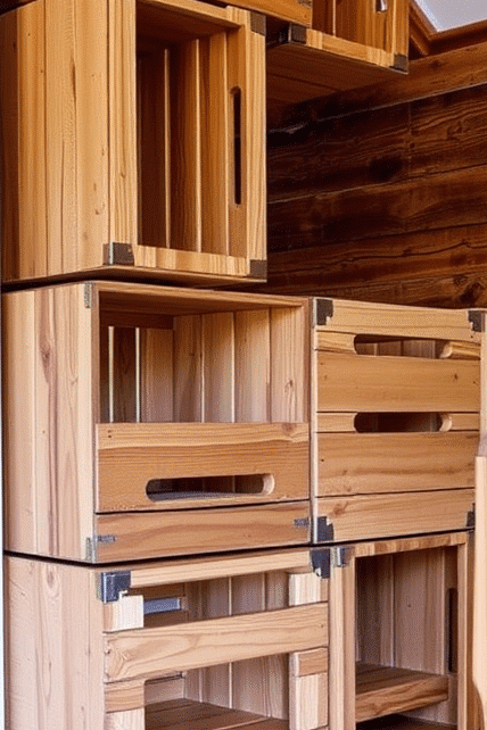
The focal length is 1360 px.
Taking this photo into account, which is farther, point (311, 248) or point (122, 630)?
point (311, 248)

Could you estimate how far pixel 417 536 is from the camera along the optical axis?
2154 millimetres

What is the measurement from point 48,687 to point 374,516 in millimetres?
562

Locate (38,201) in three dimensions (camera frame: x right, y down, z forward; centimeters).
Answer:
(-30, -23, 201)

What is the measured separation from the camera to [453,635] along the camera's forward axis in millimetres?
2271

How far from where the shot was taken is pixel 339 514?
2.03 m

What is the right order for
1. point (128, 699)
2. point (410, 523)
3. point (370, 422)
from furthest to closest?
1. point (370, 422)
2. point (410, 523)
3. point (128, 699)

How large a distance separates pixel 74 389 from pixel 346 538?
1.59 ft

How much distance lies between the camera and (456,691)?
218 cm

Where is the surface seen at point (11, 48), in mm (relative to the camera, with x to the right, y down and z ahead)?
(-343, -465, 2090)

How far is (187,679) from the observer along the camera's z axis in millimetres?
2245

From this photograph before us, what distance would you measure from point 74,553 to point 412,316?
66 cm

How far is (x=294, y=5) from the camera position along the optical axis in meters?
2.13

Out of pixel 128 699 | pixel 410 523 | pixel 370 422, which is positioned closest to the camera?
pixel 128 699

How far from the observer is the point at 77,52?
194cm

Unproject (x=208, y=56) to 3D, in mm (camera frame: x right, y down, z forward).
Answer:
(-52, -461, 2118)

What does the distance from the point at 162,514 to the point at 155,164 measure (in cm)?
62

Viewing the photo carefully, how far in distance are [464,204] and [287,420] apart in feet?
3.61

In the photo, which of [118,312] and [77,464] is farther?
[118,312]

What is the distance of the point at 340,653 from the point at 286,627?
118 mm

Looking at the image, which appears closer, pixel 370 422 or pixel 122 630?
pixel 122 630

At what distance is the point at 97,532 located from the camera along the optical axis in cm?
178

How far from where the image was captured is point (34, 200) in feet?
6.63
